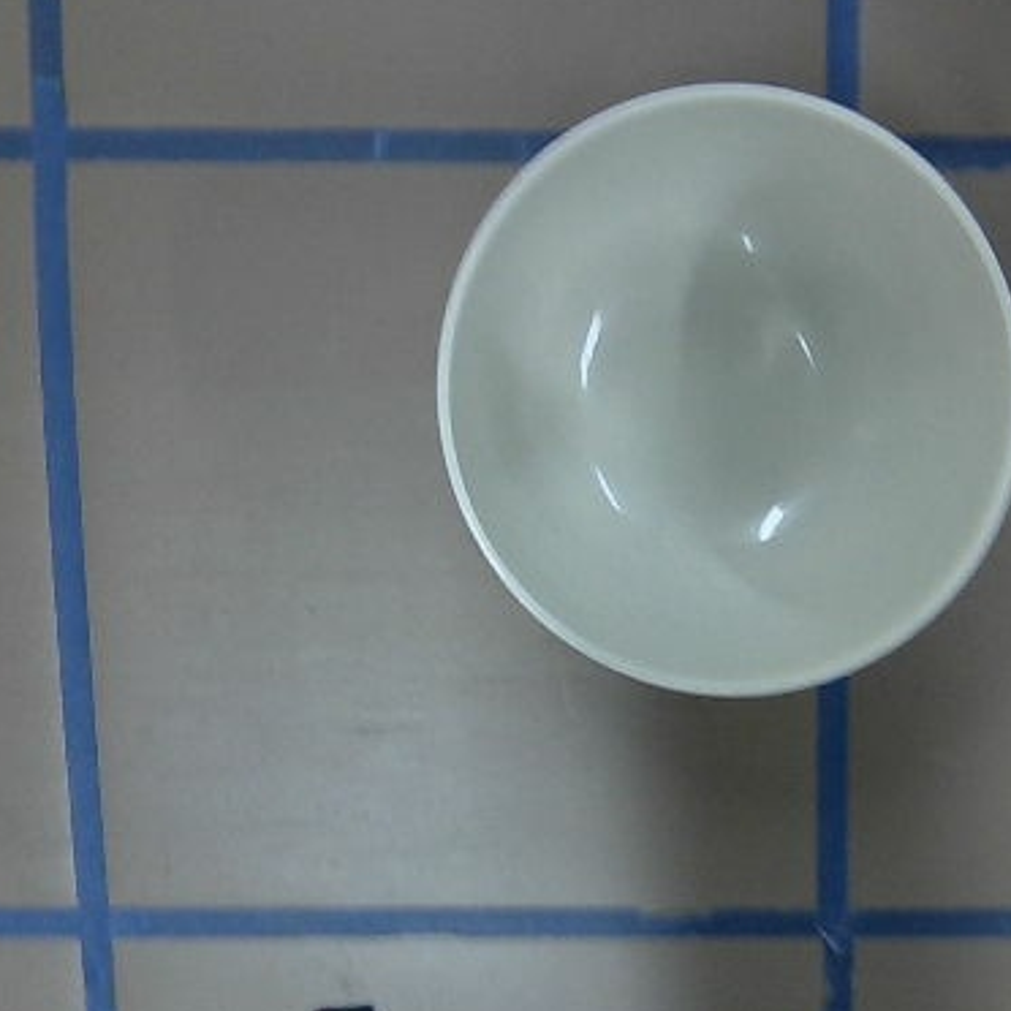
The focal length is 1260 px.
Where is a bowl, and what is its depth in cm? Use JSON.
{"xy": [735, 373], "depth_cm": 37.4}
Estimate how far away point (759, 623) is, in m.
0.37
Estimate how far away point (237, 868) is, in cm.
39.1
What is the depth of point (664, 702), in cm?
38.7
